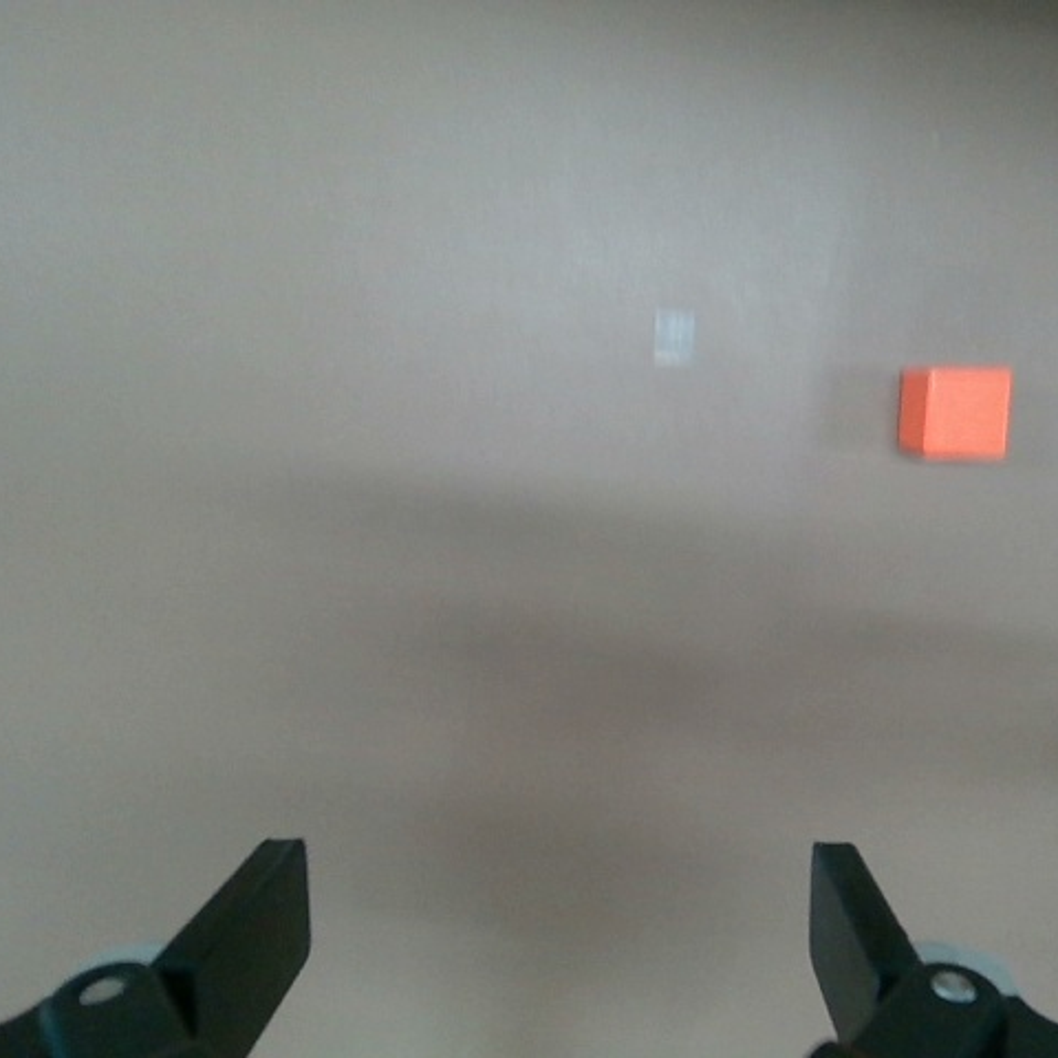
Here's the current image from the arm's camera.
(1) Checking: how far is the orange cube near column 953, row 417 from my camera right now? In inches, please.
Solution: 19.8 in
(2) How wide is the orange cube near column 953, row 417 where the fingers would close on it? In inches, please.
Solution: 2.4 in
